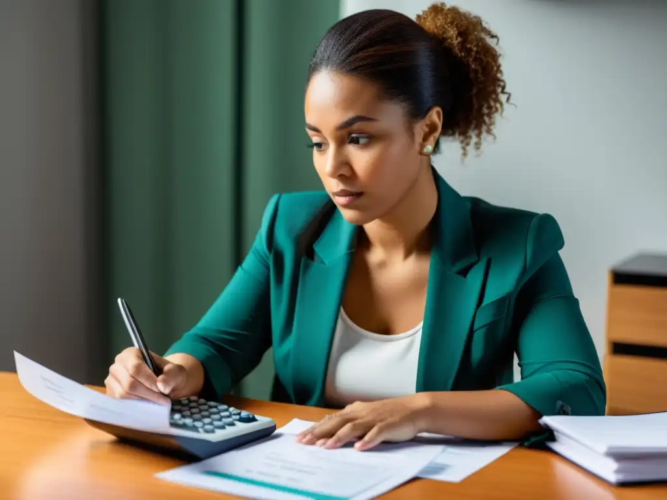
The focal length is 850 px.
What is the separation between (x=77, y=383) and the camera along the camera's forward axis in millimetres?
1124

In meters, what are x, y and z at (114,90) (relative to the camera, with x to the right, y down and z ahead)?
(-0.73, -0.54, 2.86)

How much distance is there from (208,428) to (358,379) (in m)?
0.46

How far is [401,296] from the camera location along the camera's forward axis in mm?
1581

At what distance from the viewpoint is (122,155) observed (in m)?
2.88

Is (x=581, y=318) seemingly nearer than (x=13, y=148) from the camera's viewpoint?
Yes

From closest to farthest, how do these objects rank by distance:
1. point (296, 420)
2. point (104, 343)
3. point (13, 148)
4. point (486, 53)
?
point (296, 420) < point (486, 53) < point (13, 148) < point (104, 343)

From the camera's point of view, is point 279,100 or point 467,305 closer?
point 467,305

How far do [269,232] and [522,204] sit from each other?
1280mm

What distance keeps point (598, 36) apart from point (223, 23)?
1.17 m

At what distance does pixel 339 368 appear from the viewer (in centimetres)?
153

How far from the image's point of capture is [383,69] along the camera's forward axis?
4.74 ft

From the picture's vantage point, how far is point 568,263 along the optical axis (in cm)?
266

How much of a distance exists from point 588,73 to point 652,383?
3.19ft

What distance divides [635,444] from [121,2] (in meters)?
2.31

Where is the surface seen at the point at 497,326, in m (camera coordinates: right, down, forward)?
(0.28, 0.13, 1.46)

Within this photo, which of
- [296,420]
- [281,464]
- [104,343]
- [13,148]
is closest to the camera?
[281,464]

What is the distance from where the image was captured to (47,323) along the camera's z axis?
273 cm

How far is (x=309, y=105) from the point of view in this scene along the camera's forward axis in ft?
4.73

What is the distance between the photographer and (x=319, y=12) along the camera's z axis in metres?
2.70

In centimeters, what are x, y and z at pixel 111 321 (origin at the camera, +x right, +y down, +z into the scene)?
(-77, 25, 297)

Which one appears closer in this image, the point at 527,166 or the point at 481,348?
the point at 481,348

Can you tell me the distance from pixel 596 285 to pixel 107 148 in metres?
1.67
